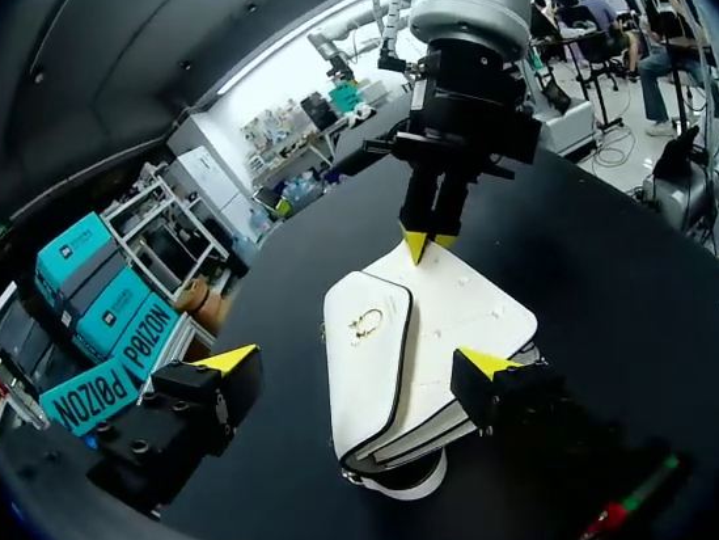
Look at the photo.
What's the range from the camera to the bag near (385,375), in metres? Round it.
Answer: 0.16
What's the range from the camera to the point at (569,383), in metres? Round it.
Answer: 0.13
What's the range from the camera to the point at (503,256), in metres? Round it.
Answer: 0.25
